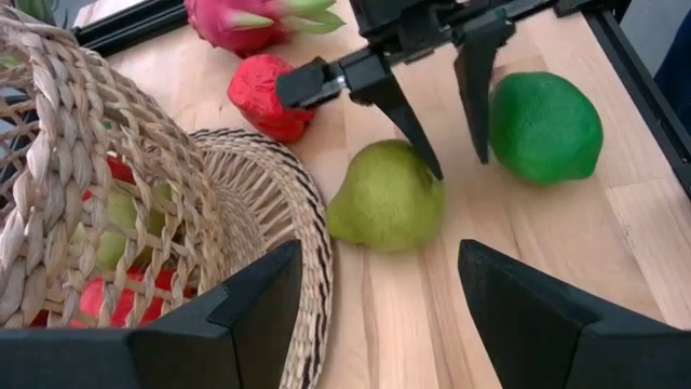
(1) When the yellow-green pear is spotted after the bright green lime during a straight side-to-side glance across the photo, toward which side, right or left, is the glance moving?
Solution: left
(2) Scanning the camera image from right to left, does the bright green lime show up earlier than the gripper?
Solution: yes
